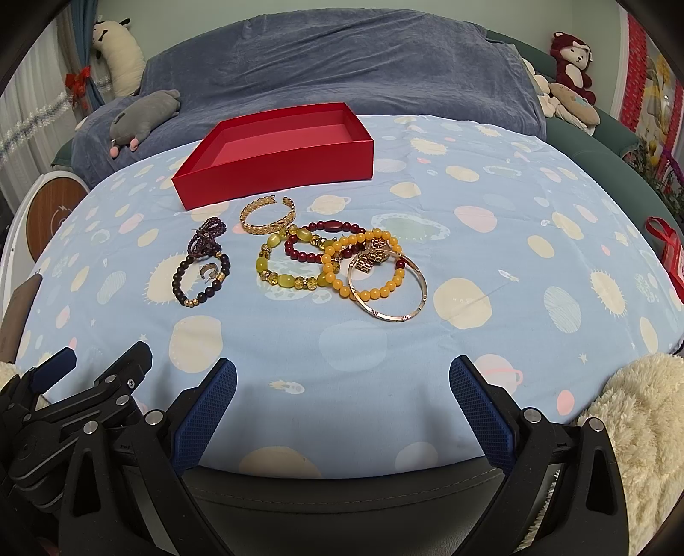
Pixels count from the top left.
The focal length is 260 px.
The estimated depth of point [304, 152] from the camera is 26 centimetres.
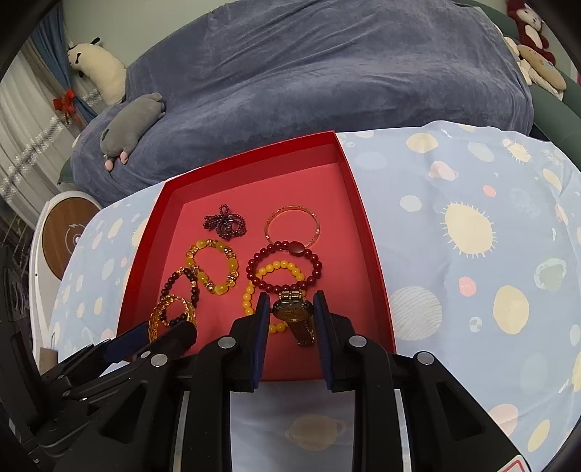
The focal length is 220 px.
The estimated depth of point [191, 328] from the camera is 14 centimetres.
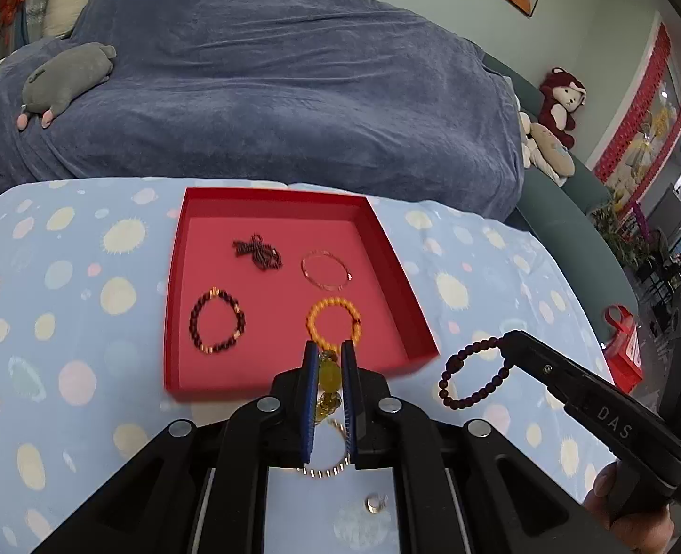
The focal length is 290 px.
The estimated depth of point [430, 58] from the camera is 102 centimetres.
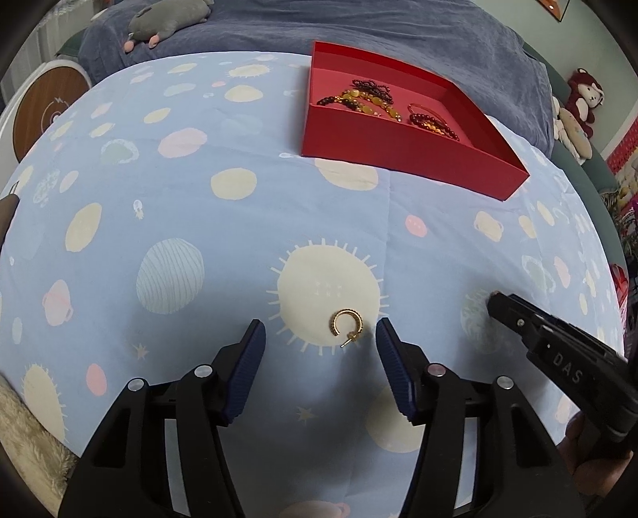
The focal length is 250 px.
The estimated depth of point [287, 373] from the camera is 11 centimetres.
